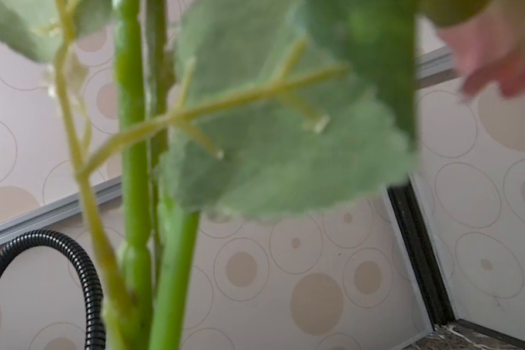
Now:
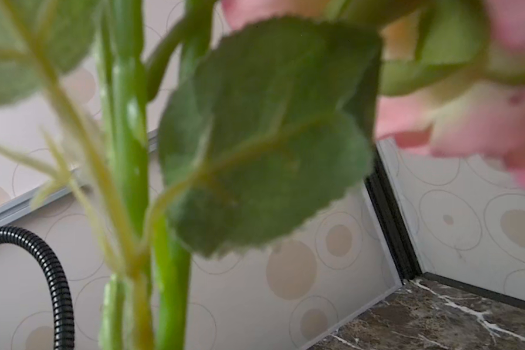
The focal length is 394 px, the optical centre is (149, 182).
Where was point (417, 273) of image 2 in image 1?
[450, 319]
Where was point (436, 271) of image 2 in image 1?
[471, 319]
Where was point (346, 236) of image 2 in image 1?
[376, 274]
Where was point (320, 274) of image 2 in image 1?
[347, 310]
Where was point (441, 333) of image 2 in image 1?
out of view
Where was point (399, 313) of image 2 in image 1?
out of view
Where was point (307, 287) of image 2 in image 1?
[332, 323]
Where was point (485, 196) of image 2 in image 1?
out of view
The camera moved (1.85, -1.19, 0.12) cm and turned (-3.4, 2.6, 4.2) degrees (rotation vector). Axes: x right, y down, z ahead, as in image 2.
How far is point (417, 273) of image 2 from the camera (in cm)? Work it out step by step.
Same point in image 1: (450, 319)
Lens distortion: small, but non-square pixels can throw off triangulation
Depth by eye ~ 75.5 cm
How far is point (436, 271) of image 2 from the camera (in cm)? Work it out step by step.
Same point in image 1: (471, 319)
Lens distortion: small, but non-square pixels can throw off triangulation
Depth by eye ~ 72.6 cm
